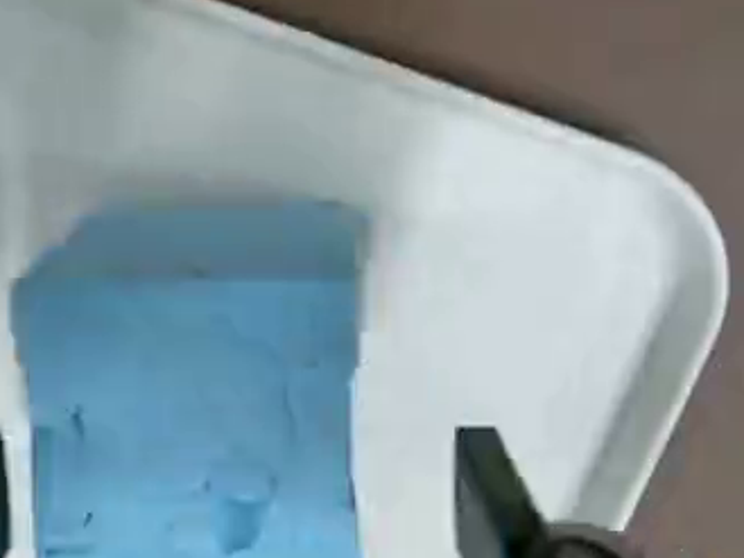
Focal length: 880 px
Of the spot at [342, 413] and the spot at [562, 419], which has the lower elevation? spot at [562, 419]
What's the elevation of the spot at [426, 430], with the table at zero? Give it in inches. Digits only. 0.0
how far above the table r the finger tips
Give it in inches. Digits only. 2.0
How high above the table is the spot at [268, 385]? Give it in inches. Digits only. 2.2
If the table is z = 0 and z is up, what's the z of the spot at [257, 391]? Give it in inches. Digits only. 2.3
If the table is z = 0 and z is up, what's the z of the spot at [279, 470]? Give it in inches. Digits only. 2.3
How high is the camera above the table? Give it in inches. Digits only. 7.7
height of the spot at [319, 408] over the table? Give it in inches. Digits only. 2.2
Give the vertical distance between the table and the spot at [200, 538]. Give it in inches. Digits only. 2.3
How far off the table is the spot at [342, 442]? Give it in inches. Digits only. 2.3
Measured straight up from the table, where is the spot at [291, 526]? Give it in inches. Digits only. 2.3
